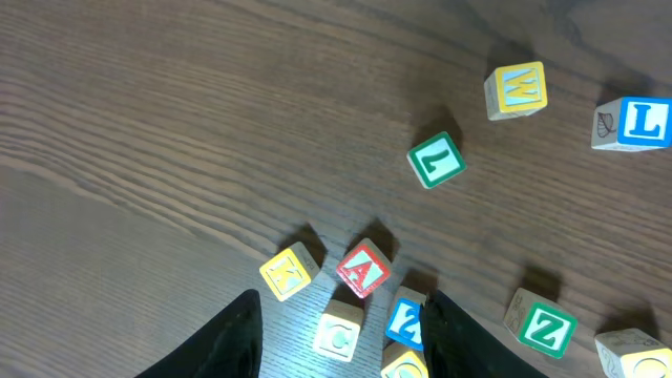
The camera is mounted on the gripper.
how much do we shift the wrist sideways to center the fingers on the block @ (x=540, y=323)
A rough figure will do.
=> 13 cm to the right.
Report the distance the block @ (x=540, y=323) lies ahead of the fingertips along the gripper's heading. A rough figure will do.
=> 9 cm.
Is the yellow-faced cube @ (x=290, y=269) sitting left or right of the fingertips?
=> Left.
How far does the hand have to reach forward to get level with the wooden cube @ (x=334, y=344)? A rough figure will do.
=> 10 cm.
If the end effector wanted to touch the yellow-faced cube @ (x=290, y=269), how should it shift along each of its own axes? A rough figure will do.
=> 3 cm to the left / 9 cm down / 13 cm forward.
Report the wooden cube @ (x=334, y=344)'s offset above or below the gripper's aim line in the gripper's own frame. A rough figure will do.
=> 14 cm down.
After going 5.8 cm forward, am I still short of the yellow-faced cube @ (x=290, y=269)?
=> Yes.
